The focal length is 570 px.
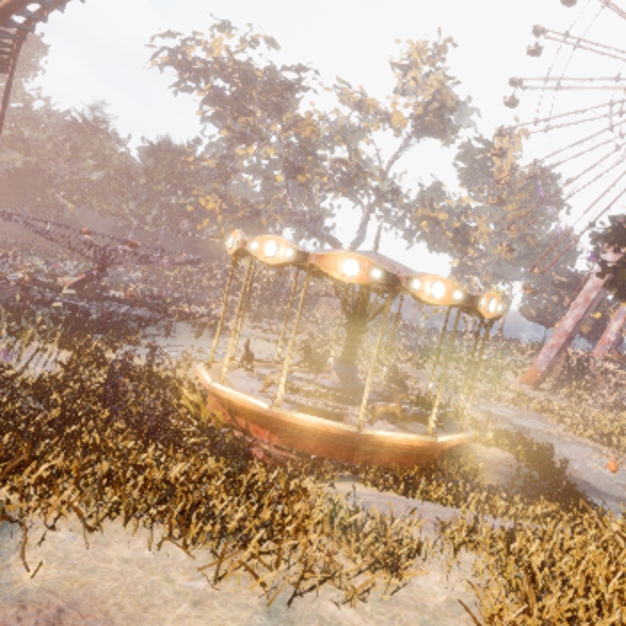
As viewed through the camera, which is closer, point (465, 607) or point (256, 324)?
point (465, 607)

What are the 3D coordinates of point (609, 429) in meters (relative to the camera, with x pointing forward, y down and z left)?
(29.35, 6.54, -16.55)

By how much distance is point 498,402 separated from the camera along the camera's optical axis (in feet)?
118

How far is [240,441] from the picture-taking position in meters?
14.0

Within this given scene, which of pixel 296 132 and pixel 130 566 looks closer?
pixel 130 566

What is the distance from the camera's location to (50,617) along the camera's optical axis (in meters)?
4.84

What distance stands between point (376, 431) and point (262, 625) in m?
7.83

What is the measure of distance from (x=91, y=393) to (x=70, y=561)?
1127 cm

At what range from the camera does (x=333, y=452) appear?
13.1 meters

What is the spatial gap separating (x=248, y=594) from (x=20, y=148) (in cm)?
8490

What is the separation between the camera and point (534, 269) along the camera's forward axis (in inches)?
2090

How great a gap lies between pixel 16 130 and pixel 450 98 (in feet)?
187

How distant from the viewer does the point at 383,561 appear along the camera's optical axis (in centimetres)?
651

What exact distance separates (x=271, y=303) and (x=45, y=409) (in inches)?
1780

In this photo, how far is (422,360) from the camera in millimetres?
43447

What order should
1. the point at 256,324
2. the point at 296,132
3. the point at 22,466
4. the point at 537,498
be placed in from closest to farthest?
1. the point at 22,466
2. the point at 537,498
3. the point at 256,324
4. the point at 296,132

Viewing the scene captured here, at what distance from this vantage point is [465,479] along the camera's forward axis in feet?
45.0

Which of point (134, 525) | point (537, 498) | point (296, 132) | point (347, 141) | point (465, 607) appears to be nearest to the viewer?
point (465, 607)

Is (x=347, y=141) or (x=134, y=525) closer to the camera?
(x=134, y=525)

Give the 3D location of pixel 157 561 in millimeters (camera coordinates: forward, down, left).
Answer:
(5958, 2485, 1487)

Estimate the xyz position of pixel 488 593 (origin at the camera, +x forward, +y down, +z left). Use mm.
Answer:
(6447, 3333, -2102)

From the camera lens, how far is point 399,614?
567cm

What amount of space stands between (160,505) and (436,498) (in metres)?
7.06
